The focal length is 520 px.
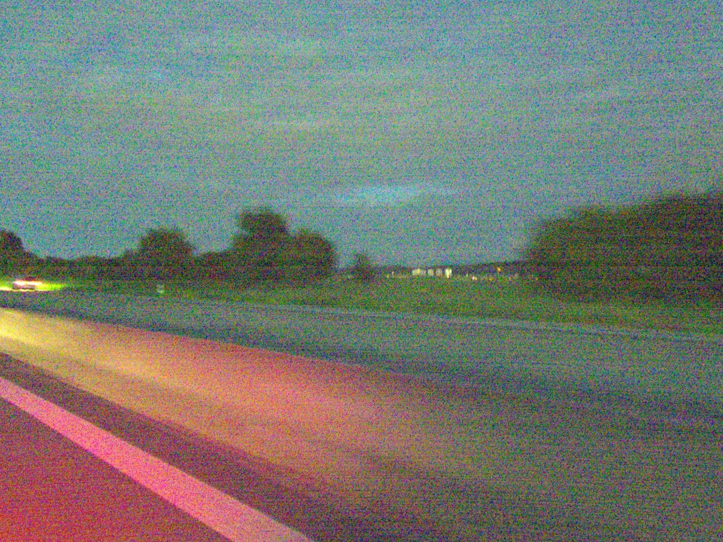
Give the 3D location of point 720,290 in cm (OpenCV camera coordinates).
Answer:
(1523, 82, 2178)

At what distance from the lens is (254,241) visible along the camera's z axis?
148 ft

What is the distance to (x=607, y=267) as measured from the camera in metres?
24.6

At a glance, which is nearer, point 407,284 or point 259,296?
point 407,284

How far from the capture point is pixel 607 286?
24.6 m

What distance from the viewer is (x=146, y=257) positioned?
57.9m

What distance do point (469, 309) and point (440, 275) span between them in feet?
35.8

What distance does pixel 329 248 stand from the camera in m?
41.1

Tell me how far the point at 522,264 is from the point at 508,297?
3415mm

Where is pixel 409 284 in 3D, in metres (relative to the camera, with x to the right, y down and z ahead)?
(3.18, 0.89, 34.46)

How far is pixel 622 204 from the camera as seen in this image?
2572 cm

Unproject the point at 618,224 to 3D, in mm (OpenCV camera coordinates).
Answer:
(12116, -2138, 24234)

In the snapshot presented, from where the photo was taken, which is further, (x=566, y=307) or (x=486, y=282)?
(x=486, y=282)

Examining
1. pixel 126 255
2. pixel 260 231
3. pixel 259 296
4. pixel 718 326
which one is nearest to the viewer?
pixel 718 326

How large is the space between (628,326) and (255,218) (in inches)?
1328

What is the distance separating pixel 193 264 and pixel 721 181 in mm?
44274

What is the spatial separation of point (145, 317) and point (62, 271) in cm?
7767

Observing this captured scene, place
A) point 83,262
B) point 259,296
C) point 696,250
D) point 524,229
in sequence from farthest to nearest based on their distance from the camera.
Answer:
point 83,262 → point 259,296 → point 524,229 → point 696,250

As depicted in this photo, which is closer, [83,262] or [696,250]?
[696,250]

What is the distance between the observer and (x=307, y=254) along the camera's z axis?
4009 centimetres

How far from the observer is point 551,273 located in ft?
89.6

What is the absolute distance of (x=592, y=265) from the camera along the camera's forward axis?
991 inches

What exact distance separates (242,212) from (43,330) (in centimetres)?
3917
